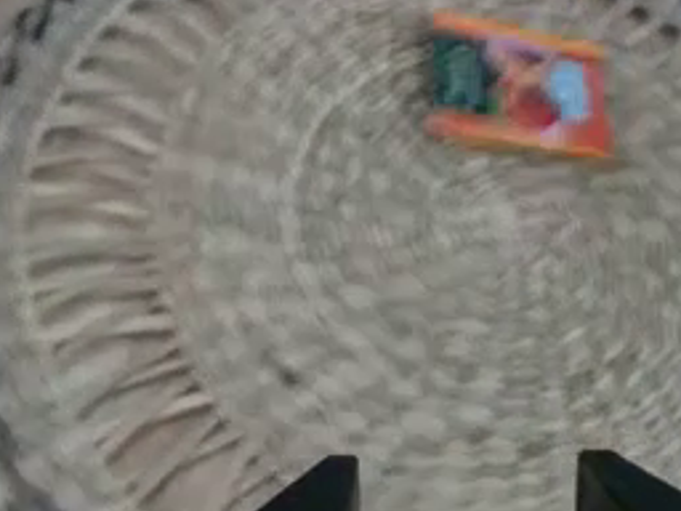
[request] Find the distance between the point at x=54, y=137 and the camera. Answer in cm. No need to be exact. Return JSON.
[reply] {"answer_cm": 29}
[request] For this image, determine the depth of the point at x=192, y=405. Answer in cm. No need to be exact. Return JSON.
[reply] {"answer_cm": 25}
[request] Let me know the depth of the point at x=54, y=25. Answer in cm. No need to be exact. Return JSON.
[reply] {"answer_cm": 32}
